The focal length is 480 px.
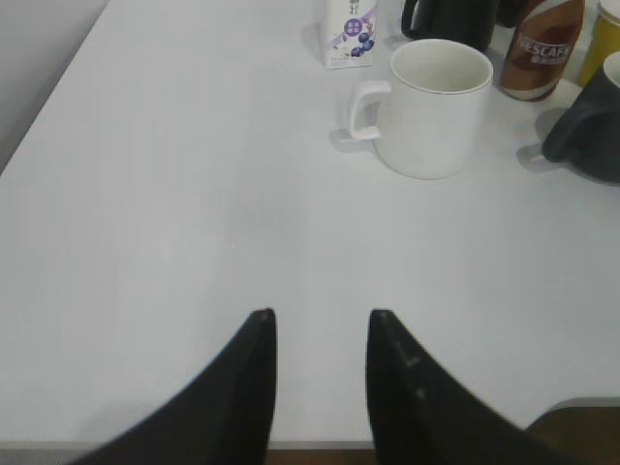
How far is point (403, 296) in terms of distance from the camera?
1.101ft

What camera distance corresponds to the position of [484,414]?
74 mm

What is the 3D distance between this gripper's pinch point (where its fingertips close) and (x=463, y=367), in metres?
0.213

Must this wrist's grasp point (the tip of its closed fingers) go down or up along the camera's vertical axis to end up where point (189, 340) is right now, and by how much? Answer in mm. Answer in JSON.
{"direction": "down", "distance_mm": 46}

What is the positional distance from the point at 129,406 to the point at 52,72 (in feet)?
1.571

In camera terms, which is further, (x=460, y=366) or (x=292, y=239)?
(x=292, y=239)

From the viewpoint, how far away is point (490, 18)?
52.5cm

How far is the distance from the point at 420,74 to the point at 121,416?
344mm

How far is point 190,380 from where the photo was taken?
0.970 ft

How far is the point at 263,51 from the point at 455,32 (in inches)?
8.55

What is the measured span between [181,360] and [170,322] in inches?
1.18

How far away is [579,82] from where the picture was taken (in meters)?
0.517

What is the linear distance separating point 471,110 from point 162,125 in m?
0.285

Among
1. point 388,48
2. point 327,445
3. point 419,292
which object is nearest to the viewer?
point 327,445

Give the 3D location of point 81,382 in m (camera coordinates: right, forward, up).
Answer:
(-0.140, 0.295, -0.102)

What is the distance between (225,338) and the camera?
0.315 m

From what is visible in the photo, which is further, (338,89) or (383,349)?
(338,89)

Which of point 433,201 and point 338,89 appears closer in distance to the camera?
point 433,201

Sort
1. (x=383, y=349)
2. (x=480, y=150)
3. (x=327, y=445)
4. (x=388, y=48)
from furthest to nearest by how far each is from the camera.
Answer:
(x=388, y=48), (x=480, y=150), (x=327, y=445), (x=383, y=349)

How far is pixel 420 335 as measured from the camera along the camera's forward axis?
0.316m

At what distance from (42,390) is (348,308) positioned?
0.197 metres

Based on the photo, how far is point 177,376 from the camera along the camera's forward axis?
29.8cm

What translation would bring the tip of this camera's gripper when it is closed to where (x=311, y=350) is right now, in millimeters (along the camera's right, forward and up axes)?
(-2, 189, -52)

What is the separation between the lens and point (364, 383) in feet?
0.965

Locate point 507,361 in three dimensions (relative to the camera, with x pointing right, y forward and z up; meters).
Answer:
(0.124, 0.303, -0.092)

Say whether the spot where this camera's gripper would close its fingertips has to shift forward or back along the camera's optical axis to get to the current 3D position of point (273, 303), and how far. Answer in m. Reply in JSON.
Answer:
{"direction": "forward", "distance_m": 0.212}

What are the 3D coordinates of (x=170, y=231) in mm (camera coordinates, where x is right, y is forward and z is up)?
(-110, 376, -12)
